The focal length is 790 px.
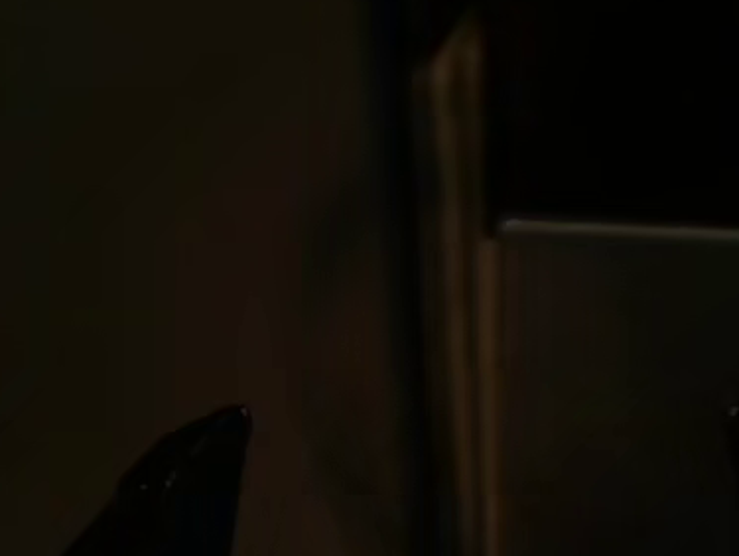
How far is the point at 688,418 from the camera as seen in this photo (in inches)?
4.22

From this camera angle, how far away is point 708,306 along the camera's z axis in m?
0.095

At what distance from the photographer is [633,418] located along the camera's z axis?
0.109 metres

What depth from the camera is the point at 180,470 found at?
0.300 feet

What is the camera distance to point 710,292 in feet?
0.309
